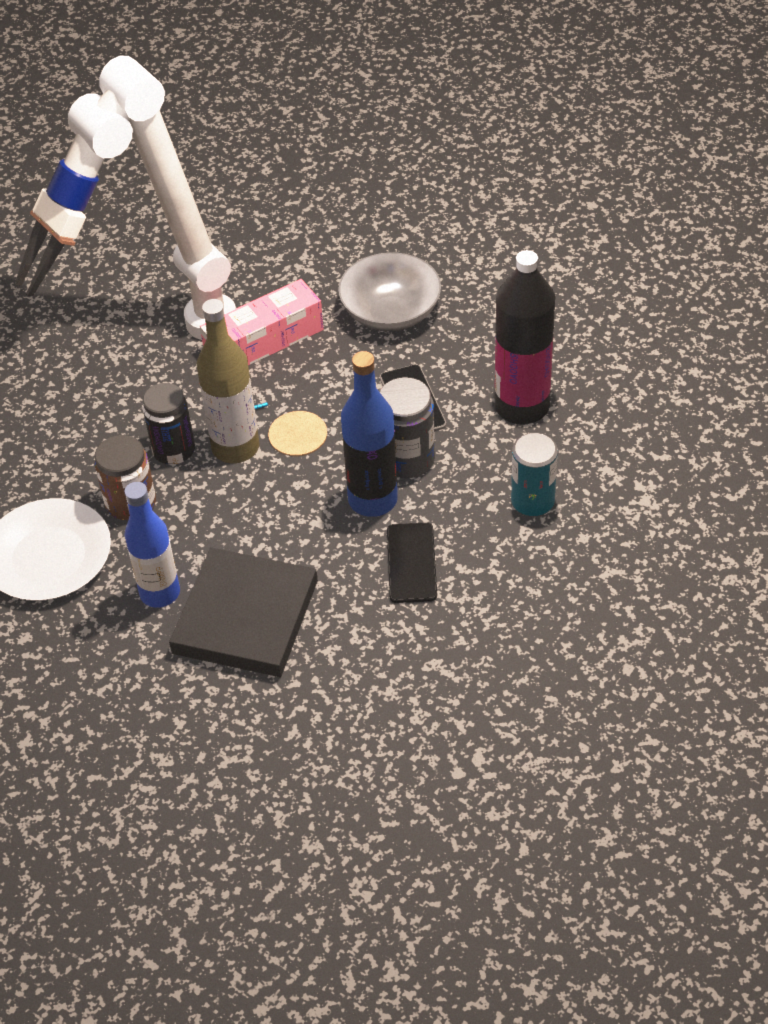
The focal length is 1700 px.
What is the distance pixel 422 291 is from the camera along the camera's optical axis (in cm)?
285.8

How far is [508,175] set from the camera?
3.066 m

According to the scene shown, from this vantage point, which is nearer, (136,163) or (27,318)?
(27,318)

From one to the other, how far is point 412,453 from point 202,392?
32.9 cm

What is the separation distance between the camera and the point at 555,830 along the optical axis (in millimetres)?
2230

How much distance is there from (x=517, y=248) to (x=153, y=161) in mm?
711

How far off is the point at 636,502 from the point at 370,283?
625 millimetres

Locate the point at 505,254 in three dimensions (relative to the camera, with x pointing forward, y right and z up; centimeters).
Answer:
(293.4, 20.9, 44.3)

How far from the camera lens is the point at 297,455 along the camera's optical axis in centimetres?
265.9

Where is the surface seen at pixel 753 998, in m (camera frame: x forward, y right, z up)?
(2.075, 0.450, -0.592)

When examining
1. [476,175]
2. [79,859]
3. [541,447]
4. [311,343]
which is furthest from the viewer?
[476,175]

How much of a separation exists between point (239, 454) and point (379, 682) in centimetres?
46.9

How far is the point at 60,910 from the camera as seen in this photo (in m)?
2.186

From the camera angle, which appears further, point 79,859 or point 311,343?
point 311,343

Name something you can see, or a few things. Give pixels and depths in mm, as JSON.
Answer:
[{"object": "bottle", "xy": [150, 550], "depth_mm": 2383}]

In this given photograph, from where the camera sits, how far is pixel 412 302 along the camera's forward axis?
2861 mm

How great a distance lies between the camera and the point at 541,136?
3.132 m

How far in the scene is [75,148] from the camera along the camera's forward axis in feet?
8.020
